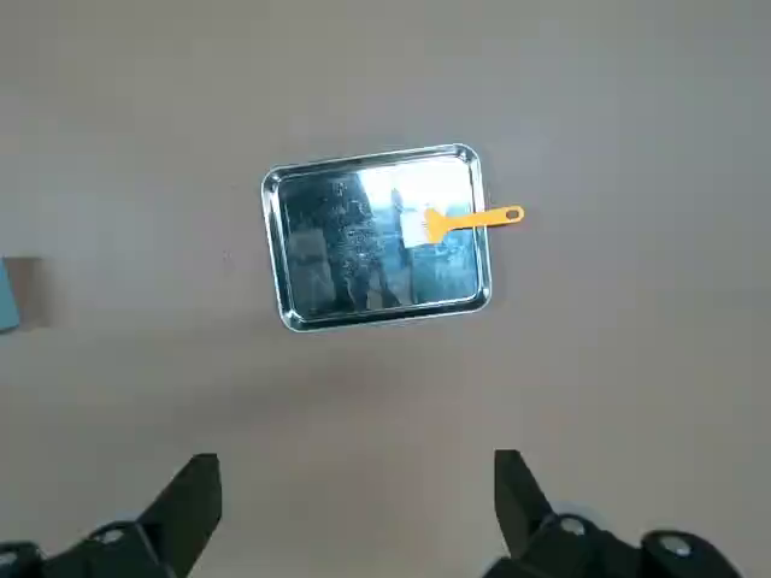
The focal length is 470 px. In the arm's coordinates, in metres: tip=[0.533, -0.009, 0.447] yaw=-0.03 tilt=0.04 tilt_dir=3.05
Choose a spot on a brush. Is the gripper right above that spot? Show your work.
Brush: pixel (427, 228)
Going straight down, the gripper lands at: (394, 294)
Error right in the picture ≈ 0.042 m
Error up in the picture ≈ 0.082 m
Picture right, in the arm's axes = (cos(yaw), sin(yaw)) = (cos(-0.03), sin(-0.03)) = (1.000, -0.030)
Picture up, in the arm's axes = (-sin(yaw), cos(yaw)) = (0.030, 1.000)
Move = error right × picture right + error up × picture up = 0.042 × (1.000, -0.030) + 0.082 × (0.030, 1.000) = (0.044, 0.081) m
Goal = tip + move = (0.533, -0.009) + (0.044, 0.081) = (0.577, 0.072) m
Length of the move = √(0.044² + 0.081²) = 0.092 m
Lined up (within 0.02 m)? 0.092 ≥ 0.02, so no
